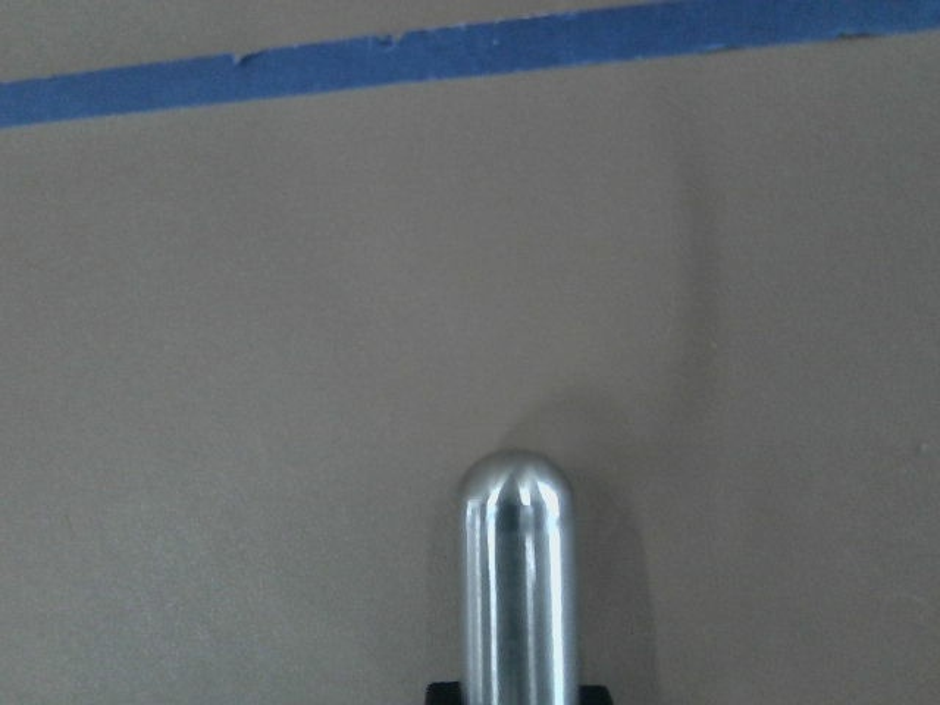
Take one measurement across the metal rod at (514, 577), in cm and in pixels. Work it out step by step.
Actual size ≈ 2.3 cm
Endpoints: (463, 578), (575, 577)
Size in the image = √((575 - 463)² + (578 - 577)²) = 112 px
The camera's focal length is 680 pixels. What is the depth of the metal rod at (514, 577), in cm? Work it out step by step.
Distance = focal length · actual size / size in the image = 680 · 2.3 / 112 = 14.0 cm
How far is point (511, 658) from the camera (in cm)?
13.5
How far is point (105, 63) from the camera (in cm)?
15.0
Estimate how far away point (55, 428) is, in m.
0.171
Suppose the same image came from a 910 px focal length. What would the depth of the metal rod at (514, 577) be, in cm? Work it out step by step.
Distance = focal length · actual size / size in the image = 910 · 2.3 / 112 = 18.7 cm
